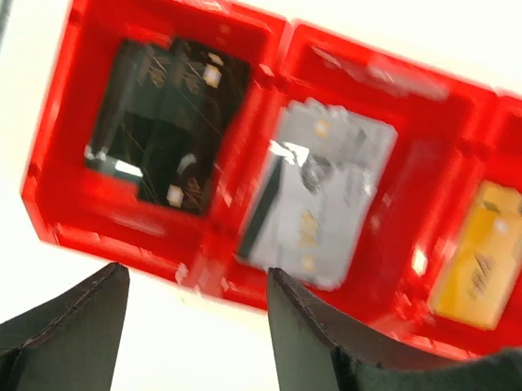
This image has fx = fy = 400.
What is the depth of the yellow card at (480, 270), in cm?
29.4
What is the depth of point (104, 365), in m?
0.119
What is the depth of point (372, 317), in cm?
26.5
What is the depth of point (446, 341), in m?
0.296
